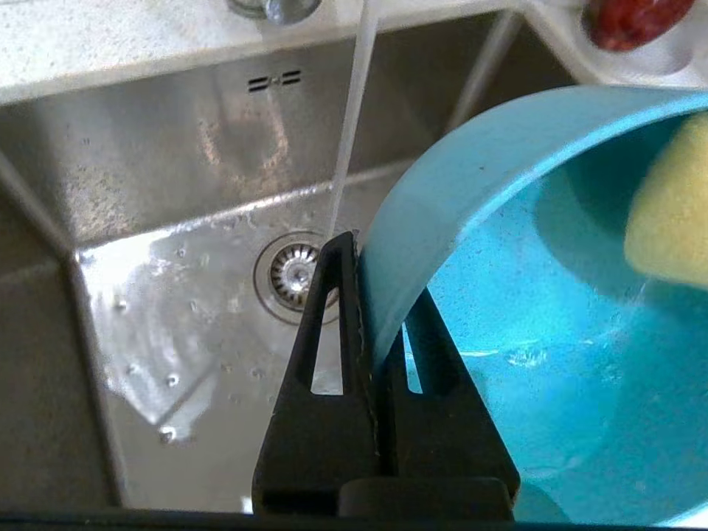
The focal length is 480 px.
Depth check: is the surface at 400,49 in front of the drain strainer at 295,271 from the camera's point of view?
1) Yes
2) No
1)
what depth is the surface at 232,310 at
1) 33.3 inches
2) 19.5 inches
2)
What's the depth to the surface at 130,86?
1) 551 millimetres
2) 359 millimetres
2)
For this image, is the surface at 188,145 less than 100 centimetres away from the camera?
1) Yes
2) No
1)
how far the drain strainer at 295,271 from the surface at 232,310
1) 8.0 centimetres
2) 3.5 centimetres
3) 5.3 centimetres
1)
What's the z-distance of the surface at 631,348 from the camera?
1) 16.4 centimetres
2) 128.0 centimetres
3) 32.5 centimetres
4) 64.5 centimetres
1)
